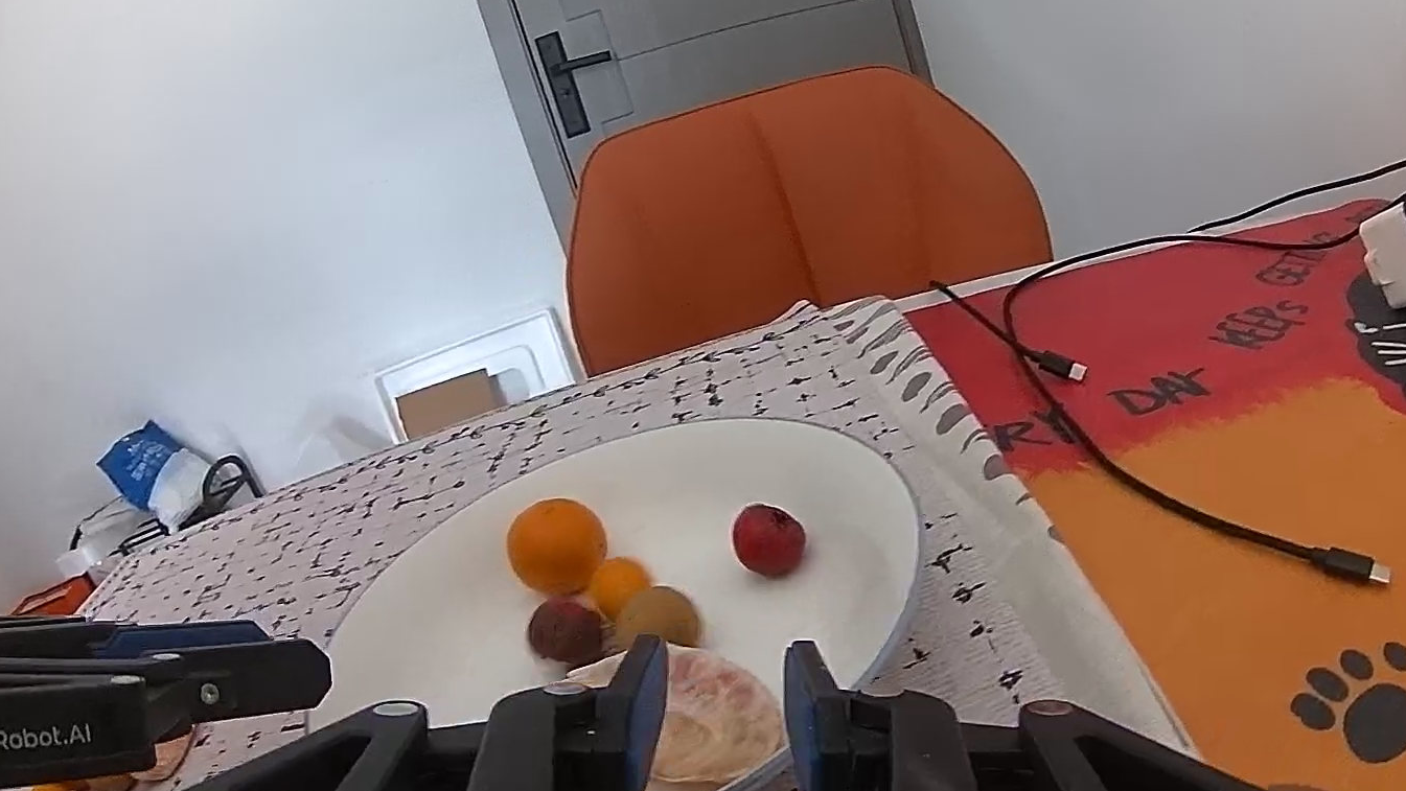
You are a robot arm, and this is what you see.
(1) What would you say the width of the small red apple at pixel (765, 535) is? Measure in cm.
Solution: 2.5 centimetres
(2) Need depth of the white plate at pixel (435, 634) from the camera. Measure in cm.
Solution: 27.6 centimetres
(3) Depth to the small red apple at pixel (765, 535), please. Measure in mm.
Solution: 258 millimetres
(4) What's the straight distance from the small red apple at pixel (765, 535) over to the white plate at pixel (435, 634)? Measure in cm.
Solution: 13.0 centimetres
